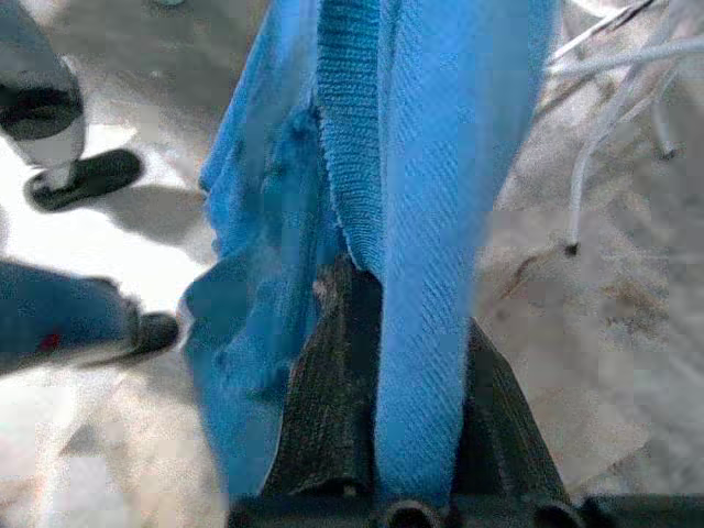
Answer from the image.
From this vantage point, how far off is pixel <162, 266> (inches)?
approx. 31.1 inches
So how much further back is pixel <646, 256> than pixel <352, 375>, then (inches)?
approx. 41.5 inches
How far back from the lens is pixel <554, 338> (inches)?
approx. 39.5 inches
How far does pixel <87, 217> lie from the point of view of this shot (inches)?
approx. 30.3 inches
